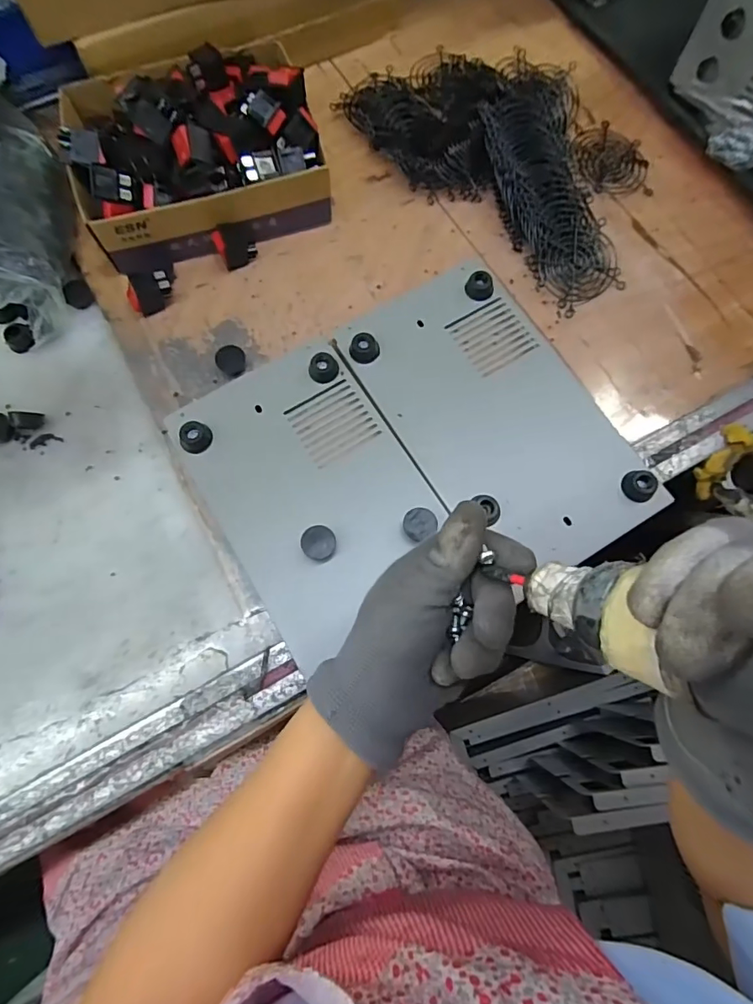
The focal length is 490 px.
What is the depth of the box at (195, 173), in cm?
43.7
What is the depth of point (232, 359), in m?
0.415
